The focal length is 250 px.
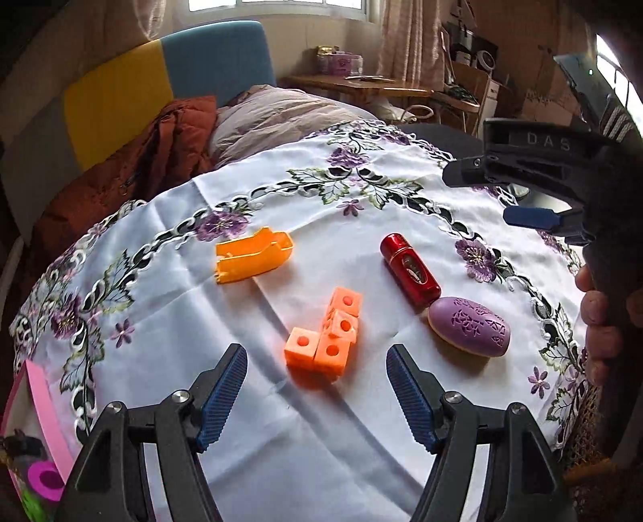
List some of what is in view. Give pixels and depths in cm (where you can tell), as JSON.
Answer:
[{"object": "red capsule", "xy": [410, 271], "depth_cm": 19.0}, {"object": "pink-rimmed tray", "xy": [40, 398]}, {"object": "white embroidered tablecloth", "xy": [281, 442], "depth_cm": 13.1}, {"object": "purple oval case", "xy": [469, 331], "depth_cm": 14.9}]

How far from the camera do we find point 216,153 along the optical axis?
0.472 meters

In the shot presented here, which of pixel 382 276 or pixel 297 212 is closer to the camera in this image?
pixel 382 276

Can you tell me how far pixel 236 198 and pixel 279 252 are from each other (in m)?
0.128

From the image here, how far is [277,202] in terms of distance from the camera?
273 mm

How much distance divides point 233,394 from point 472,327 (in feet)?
0.519

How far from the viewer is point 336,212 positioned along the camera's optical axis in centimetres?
26.2

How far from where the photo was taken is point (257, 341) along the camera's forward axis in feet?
0.573

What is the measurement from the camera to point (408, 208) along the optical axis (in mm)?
272

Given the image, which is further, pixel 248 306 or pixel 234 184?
pixel 234 184

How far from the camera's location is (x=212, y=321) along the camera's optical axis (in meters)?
0.183

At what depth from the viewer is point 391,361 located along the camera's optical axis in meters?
0.109

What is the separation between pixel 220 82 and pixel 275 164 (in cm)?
61.4

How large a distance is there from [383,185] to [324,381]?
0.255m

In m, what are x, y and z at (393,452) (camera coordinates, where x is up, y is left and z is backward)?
(-0.109, -0.049, -0.123)

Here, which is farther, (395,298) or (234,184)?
(234,184)

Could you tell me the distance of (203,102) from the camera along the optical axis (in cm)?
48.5

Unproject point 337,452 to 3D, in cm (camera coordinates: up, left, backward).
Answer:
(-10.6, -1.3, -12.6)
